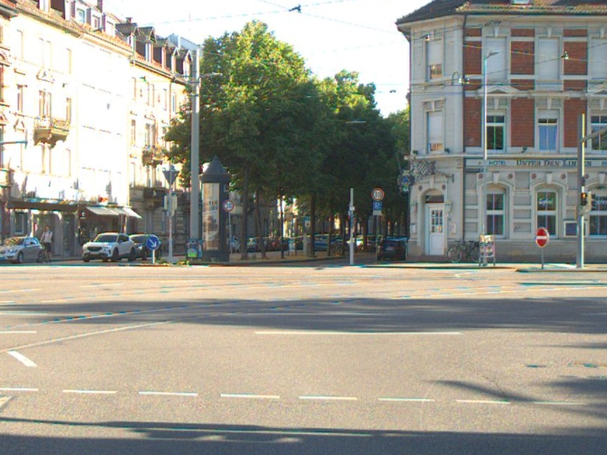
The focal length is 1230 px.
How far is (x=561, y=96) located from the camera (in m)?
58.9

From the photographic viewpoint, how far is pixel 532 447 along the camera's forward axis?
8810 mm

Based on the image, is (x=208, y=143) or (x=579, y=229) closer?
(x=579, y=229)

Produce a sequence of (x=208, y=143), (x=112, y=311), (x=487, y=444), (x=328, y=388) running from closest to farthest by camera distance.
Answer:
(x=487, y=444) → (x=328, y=388) → (x=112, y=311) → (x=208, y=143)

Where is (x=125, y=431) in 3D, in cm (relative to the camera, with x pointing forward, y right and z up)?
(879, -128, -140)

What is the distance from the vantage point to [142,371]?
1207 cm

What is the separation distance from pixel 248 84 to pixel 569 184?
1876cm

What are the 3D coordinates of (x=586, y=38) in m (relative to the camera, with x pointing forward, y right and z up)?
(59.21, 13.34, 8.54)

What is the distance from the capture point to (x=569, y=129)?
194 ft

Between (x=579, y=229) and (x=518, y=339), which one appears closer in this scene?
(x=518, y=339)

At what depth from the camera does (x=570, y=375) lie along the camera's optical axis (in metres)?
12.7

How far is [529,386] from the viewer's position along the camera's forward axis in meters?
11.9

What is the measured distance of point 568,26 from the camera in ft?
194

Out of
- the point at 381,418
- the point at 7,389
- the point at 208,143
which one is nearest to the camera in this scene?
the point at 381,418

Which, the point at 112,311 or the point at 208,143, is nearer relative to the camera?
the point at 112,311

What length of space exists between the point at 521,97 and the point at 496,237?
6417 mm

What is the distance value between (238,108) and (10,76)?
56.8ft

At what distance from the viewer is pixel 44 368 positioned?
12112mm

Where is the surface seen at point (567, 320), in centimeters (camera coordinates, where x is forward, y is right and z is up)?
(1939, 406, -138)

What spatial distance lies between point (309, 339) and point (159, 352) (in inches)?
99.6

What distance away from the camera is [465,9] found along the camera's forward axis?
5826 cm

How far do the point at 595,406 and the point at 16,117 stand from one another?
68986 mm

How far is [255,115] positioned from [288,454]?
58.6 m
